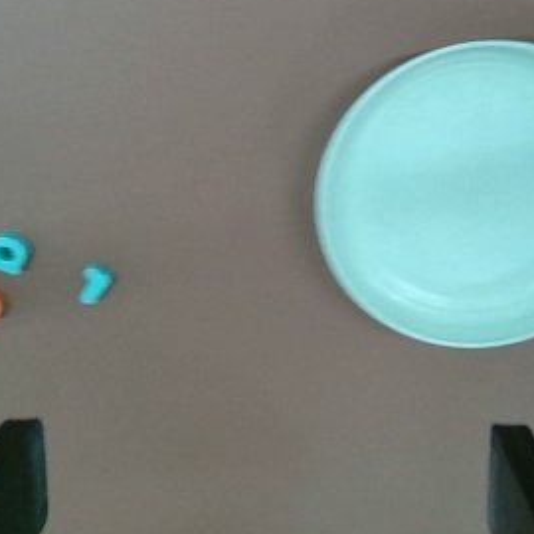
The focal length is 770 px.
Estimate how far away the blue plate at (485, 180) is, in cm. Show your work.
Actual span ≈ 19.4 cm
Edge pixels: (483, 42), (483, 347)
Span in pixels = 347 - 42 = 305 px
Depth = focal length × actual span / span in pixels = 770 × 19.4 / 305 = 49.0 cm
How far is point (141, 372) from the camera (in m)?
0.530
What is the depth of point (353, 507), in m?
0.566
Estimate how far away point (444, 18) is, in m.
0.447
